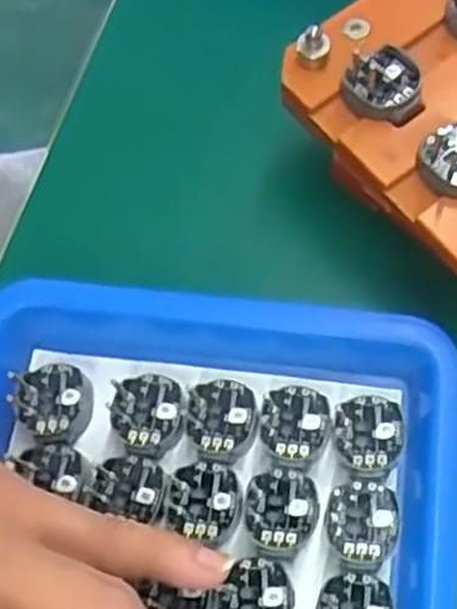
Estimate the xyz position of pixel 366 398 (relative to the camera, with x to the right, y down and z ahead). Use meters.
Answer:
(0.048, 0.033, 0.269)

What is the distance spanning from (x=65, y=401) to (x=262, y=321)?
0.250 feet

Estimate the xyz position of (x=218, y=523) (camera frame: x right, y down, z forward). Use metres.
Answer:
(-0.003, 0.073, 0.261)

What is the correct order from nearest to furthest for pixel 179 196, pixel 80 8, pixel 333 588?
pixel 333 588, pixel 179 196, pixel 80 8

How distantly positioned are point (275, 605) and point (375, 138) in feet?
0.513

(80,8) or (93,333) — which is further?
(80,8)

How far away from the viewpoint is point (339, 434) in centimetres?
26.5

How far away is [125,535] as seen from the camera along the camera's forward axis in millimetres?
231

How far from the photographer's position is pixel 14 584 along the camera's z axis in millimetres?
207

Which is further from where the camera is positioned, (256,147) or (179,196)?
(179,196)

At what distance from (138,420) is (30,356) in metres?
0.052

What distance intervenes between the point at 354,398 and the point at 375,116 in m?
0.098

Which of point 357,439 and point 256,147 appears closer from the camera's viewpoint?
point 357,439

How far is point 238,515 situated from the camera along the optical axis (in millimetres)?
260

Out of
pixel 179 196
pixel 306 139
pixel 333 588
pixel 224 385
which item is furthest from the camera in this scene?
pixel 179 196

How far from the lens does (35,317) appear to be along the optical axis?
0.966 ft

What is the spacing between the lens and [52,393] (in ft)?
0.929

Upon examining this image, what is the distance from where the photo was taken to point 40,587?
20.5 centimetres

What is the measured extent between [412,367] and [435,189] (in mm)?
66

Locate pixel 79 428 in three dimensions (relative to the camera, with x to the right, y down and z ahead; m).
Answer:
(-0.052, 0.043, 0.278)

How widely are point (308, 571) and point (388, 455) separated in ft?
0.150

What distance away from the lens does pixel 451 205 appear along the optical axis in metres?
0.251

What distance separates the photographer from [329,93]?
0.885 feet
